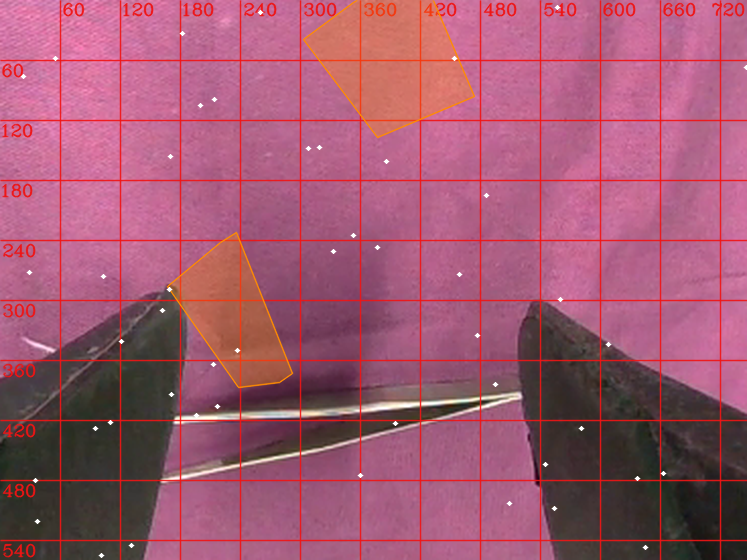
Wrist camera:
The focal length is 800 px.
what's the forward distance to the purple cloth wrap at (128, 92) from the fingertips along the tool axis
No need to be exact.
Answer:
~5 centimeters
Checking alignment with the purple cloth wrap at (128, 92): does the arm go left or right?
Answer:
left
